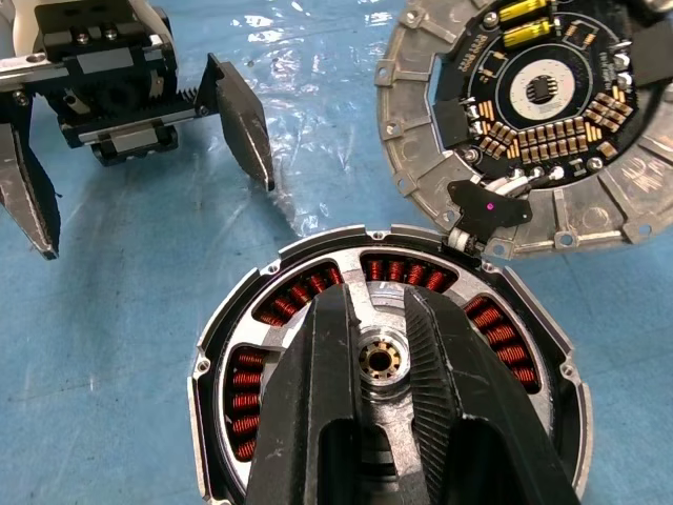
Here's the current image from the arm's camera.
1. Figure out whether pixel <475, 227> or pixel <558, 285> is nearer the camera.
Pixel <475, 227>.
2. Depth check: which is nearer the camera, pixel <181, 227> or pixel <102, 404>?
Pixel <102, 404>.
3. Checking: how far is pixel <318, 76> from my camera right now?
About 29.2 centimetres.
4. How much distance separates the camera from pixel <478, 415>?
About 6.1 centimetres.
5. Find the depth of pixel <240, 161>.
About 18.6 centimetres.
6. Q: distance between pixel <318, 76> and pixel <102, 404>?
About 24.2 centimetres.
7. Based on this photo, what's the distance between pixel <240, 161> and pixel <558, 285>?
About 13.9 centimetres.
